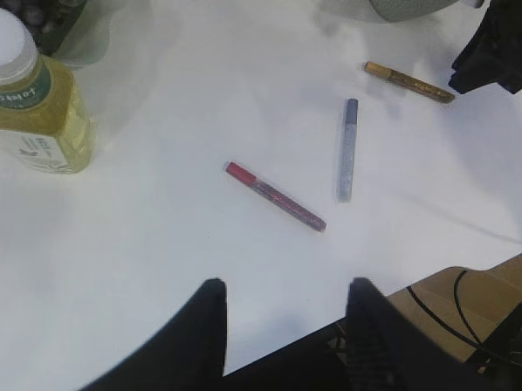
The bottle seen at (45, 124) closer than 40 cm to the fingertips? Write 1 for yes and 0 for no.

1

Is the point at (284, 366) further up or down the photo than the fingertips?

down

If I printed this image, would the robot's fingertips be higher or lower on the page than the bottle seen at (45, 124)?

lower

